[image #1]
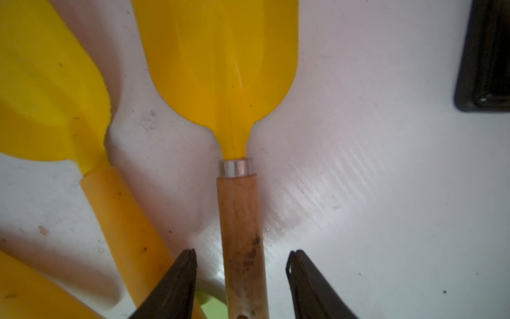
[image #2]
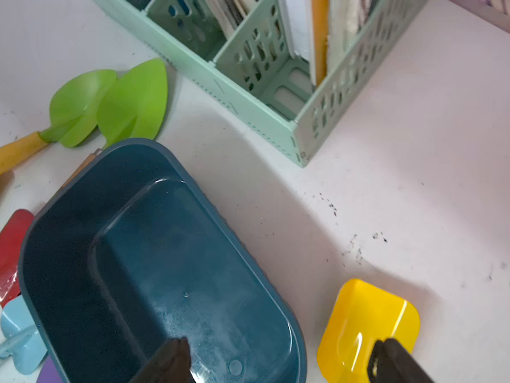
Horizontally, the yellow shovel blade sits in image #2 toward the right.
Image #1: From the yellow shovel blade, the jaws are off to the right as seen in the photo.
